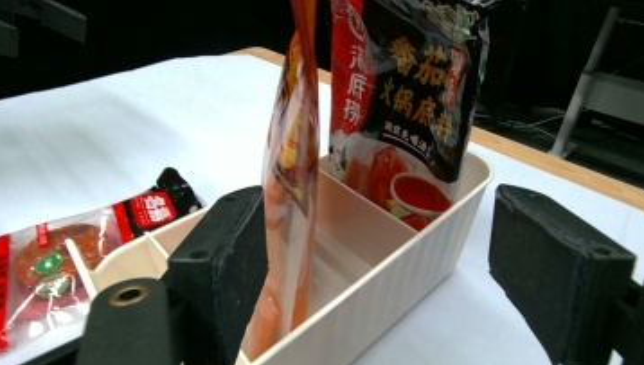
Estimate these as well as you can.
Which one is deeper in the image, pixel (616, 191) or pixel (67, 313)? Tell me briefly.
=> Of the two, pixel (67, 313) and pixel (616, 191), the farther is pixel (616, 191).
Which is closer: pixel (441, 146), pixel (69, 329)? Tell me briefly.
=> Looking at pixel (441, 146) and pixel (69, 329), the camera sits closer to pixel (441, 146).
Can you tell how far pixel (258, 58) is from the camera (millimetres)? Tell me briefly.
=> Pixel (258, 58) lies at roughly 699 millimeters from the camera.
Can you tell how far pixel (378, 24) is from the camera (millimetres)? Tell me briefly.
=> Along the camera's viewing axis, pixel (378, 24) is 237 millimeters out.
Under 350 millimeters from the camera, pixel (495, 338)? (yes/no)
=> yes
